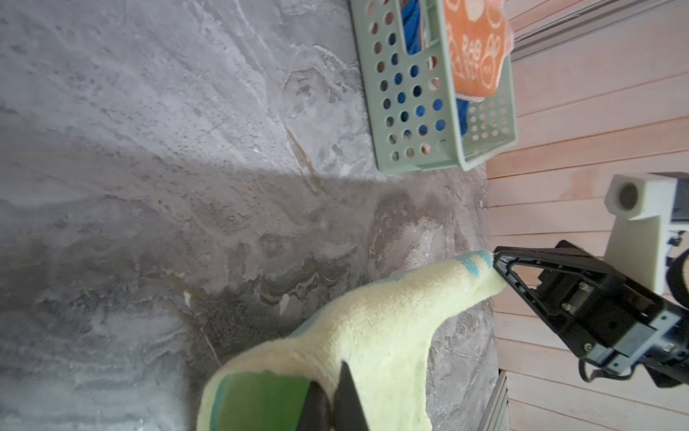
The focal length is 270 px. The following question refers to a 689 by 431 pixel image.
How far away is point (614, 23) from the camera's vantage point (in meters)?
0.561

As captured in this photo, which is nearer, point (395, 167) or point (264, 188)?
point (264, 188)

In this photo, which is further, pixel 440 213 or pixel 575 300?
pixel 440 213

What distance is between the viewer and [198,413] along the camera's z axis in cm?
13.1

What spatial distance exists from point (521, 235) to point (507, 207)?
0.071 m

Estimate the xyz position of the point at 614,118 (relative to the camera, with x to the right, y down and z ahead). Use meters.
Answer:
(0.541, -0.181, 0.580)

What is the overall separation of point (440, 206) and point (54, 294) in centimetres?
40.7

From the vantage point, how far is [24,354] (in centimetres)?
8.9

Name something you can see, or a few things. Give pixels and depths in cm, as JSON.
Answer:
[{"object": "towel", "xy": [392, 322], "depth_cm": 14.2}]

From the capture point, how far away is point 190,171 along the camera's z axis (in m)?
0.137

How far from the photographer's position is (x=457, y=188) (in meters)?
0.478

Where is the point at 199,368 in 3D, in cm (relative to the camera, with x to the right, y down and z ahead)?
(-7.4, 7.3, 13.4)

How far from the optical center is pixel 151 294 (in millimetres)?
120

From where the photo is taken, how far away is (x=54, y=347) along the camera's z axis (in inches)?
3.71

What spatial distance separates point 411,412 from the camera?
0.263 metres

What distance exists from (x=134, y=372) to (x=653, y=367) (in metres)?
0.389

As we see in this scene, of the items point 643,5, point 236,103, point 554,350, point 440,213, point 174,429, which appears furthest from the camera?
point 554,350

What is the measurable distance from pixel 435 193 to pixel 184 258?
343 millimetres
